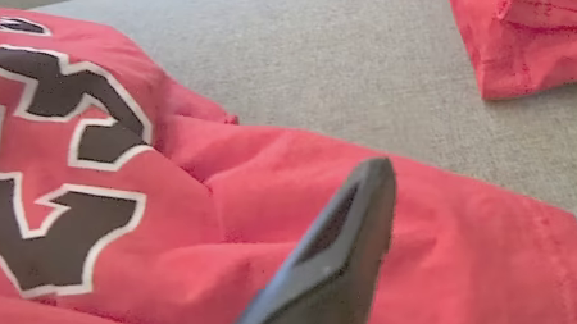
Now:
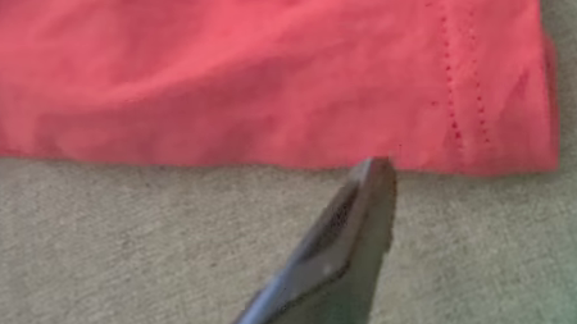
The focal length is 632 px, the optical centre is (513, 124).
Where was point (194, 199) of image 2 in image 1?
out of view
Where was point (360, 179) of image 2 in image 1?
on the gripper
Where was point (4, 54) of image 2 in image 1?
out of view
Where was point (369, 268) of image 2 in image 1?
on the gripper
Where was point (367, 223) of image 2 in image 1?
on the gripper
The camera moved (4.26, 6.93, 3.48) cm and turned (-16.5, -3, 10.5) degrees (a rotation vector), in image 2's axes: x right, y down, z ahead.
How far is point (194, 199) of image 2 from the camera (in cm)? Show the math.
Same point in image 1: out of view, so can't triangulate
Depth by eye ≈ 12.7 cm
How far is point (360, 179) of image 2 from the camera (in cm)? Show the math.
Same point in image 1: it moves with the camera, so can't triangulate
Depth by eye ≈ 10.0 cm
